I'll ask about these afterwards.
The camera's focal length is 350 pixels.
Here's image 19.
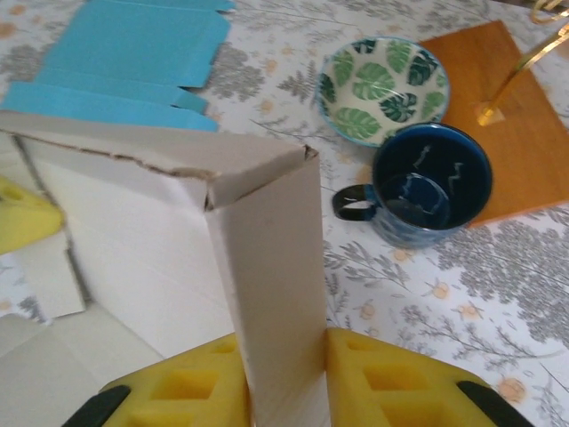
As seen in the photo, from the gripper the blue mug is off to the right.
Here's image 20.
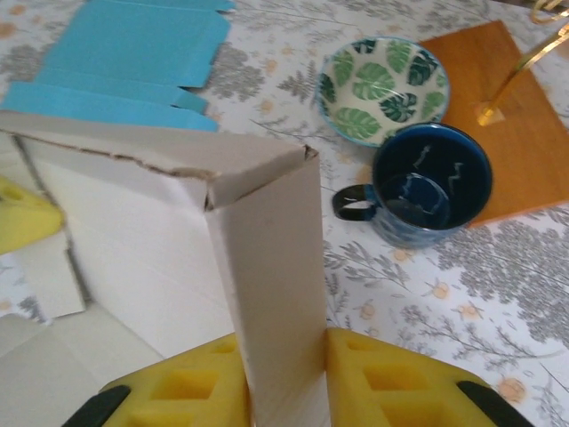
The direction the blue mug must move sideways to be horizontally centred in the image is left.
